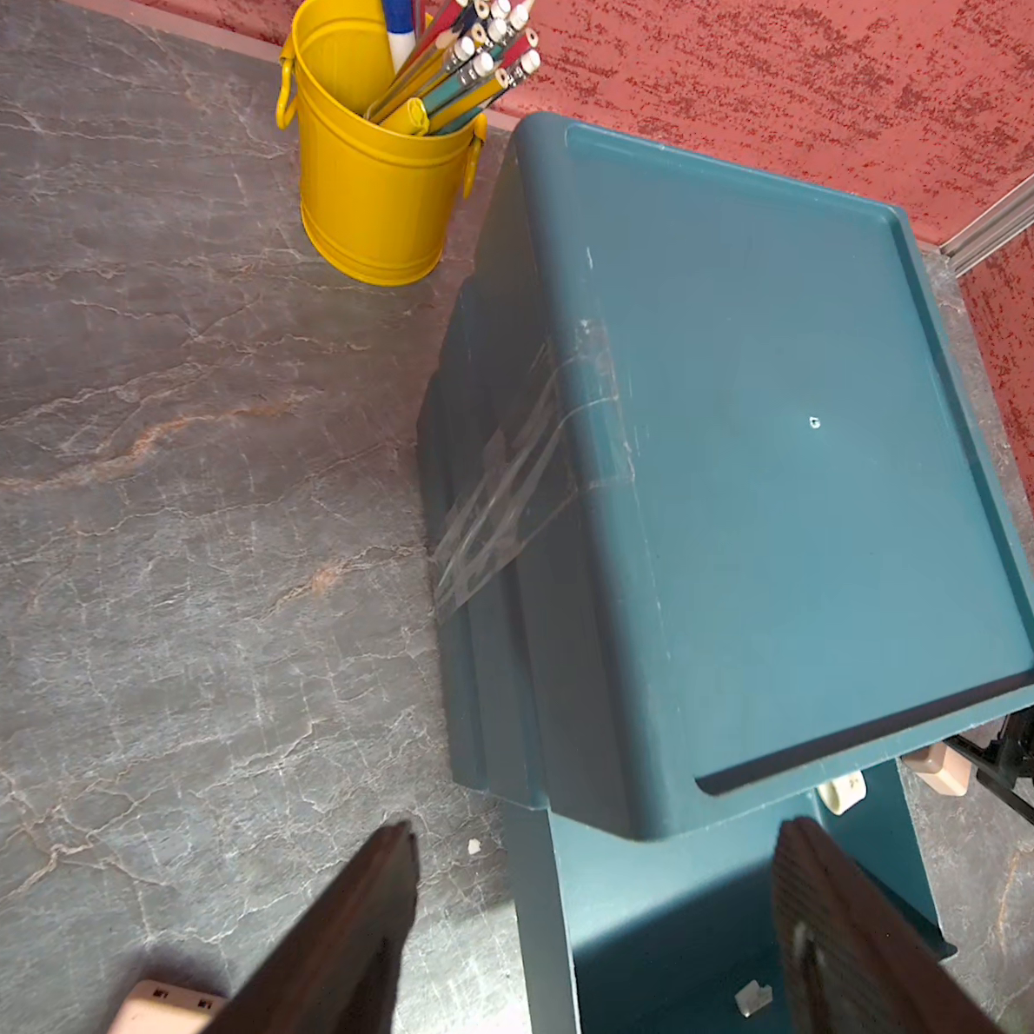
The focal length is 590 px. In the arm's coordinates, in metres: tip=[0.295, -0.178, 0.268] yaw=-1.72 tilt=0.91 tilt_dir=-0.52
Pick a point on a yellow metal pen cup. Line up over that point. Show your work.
Yellow metal pen cup: at (379, 179)
Spot straight below the gripper: (391, 784)
Gap right in the picture: about -0.049 m
Gap up in the picture: about 0.291 m
Picture right, in the arm's axes = (cos(yaw), sin(yaw)) = (cos(-1.72), sin(-1.72)) = (-0.149, -0.989)
Picture up, in the arm's axes = (-sin(yaw), cos(yaw)) = (0.989, -0.149)
Move = gap right * picture right + gap up * picture up = -0.049 * (-0.149, -0.989) + 0.291 * (0.989, -0.149) = (0.295, 0.005) m
New position = tip + move = (0.295, -0.178) + (0.295, 0.005) = (0.590, -0.173) m
Distance to move = sqrt(0.295^2 + 0.005^2) = 0.295 m
Lined up already (within 0.02 m)? 0.295 >= 0.02, so no
